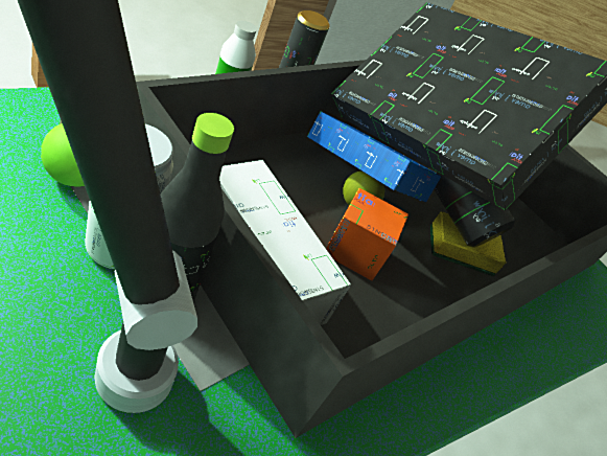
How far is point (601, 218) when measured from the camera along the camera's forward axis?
2.847 ft

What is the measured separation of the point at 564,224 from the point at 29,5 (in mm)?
866

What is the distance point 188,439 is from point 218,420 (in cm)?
3.3

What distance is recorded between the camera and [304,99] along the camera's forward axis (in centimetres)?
82.5

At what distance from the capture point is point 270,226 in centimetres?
61.4

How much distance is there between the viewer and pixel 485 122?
691 millimetres

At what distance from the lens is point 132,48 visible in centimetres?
257.3

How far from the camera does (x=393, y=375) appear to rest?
60.3 centimetres

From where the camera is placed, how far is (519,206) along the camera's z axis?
94.5cm

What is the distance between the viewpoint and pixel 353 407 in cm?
59.0

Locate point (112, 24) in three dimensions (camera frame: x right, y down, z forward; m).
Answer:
(-0.084, -0.090, 0.246)

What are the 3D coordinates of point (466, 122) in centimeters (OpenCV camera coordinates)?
(19.9, -12.8, 70.1)

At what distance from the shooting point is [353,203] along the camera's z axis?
69.4 centimetres

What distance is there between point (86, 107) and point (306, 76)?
555 millimetres

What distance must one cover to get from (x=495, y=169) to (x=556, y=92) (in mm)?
125

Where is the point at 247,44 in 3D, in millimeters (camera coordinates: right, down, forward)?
(-79, -258, 792)
